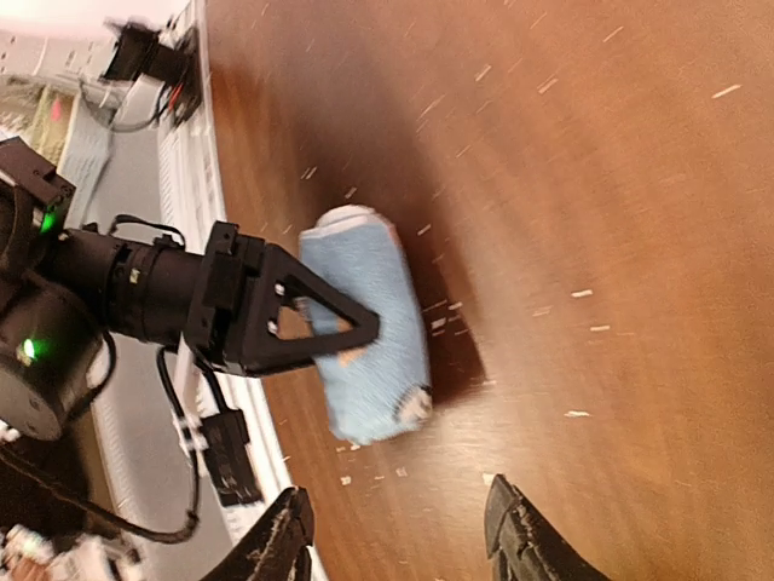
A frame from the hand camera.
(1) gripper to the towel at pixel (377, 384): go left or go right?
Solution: left
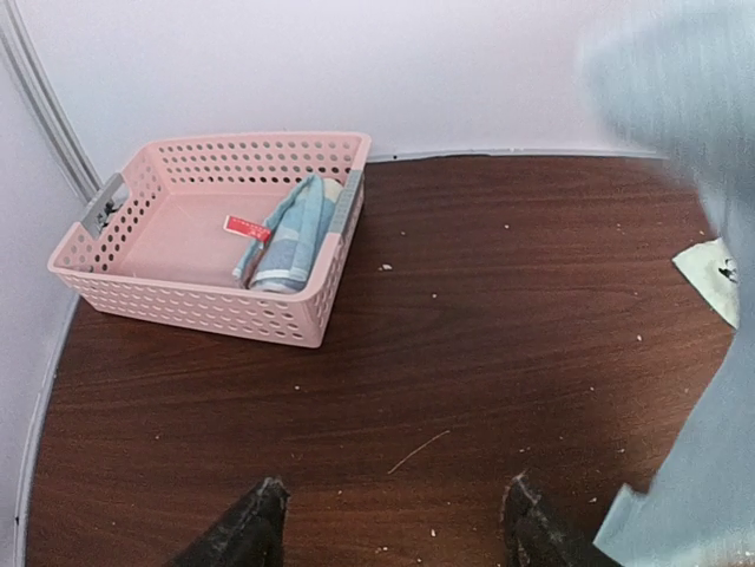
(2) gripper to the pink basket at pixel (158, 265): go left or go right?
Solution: left
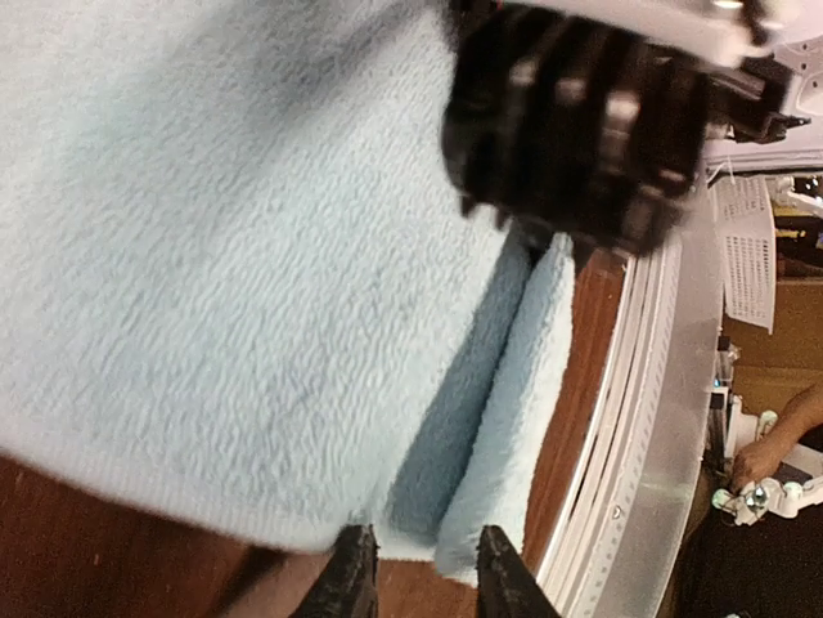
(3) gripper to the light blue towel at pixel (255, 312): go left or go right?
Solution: left
